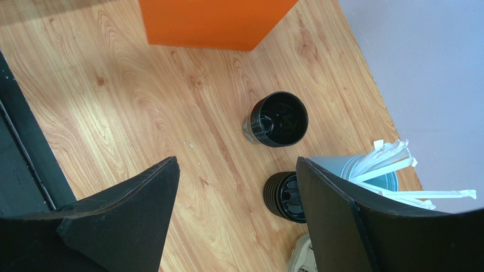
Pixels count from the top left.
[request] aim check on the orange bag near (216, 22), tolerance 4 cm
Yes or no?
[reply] no
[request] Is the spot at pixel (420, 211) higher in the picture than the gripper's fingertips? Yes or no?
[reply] No.
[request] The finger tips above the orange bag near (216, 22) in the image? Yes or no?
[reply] No.
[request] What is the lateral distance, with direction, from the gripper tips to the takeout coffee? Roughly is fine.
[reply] To line the gripper up with the takeout coffee, it needs to move 8 cm right.
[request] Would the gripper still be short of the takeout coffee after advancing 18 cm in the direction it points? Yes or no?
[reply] yes
